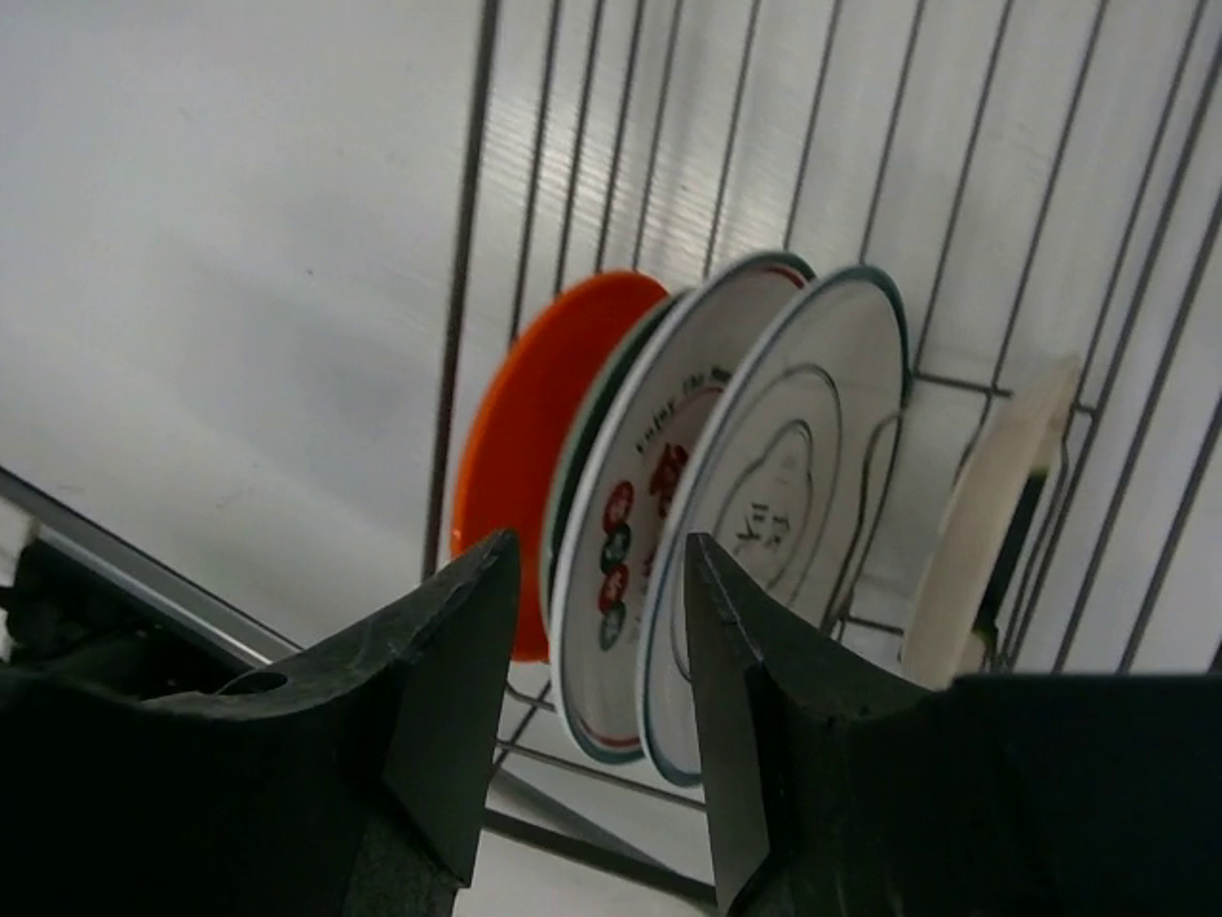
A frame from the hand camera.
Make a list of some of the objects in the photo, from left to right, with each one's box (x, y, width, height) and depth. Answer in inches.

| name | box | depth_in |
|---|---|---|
| metal dish rack | [422, 0, 800, 902] | 12.7 |
| orange plate | [451, 271, 215, 390] | 9.0 |
| white plate | [538, 290, 151, 331] | 8.5 |
| white plate | [550, 252, 261, 512] | 8.3 |
| white plate | [901, 357, 180, 333] | 8.3 |

